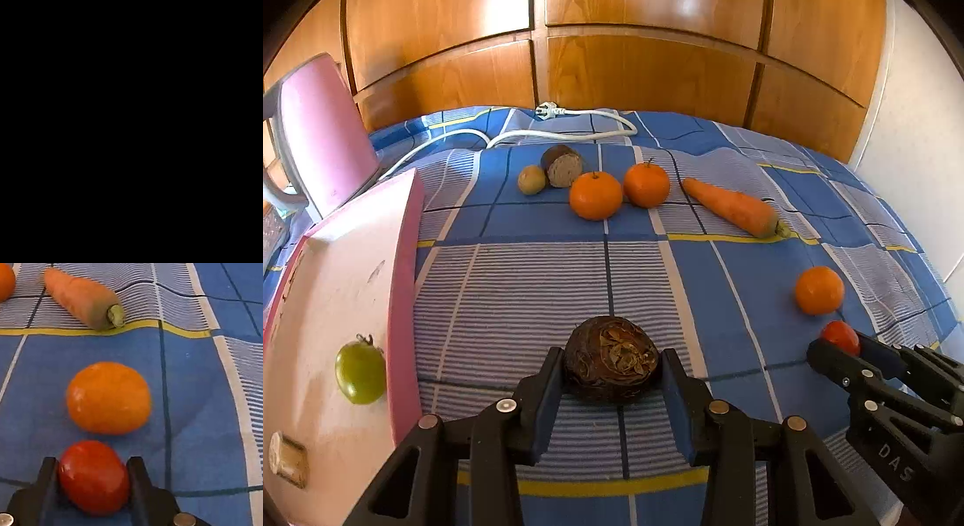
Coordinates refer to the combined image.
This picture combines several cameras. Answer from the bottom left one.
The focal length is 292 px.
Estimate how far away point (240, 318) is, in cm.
19.2
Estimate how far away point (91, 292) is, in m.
0.18
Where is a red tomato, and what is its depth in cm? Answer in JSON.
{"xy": [95, 478], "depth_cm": 10.0}
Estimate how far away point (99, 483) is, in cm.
9.9
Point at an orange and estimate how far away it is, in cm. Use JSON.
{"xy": [108, 397], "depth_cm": 12.4}
